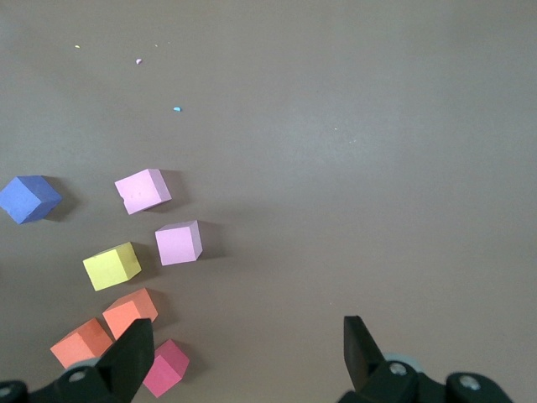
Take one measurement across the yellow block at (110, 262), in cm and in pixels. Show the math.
Real size ≈ 6.1 cm
Edges: (105, 250), (119, 283)
Size in pixels = sqrt((119 - 105)^2 + (283 - 250)^2) = 36 px
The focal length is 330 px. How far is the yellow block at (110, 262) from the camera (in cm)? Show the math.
Distance = focal length * real size / size in pixels = 330 * 6.1 / 36 = 55.9 cm
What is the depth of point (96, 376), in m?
0.103
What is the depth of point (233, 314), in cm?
62.3
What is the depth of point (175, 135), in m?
0.589
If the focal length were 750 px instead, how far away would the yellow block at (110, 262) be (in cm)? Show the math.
Distance = focal length * real size / size in pixels = 750 * 6.1 / 36 = 127.1 cm
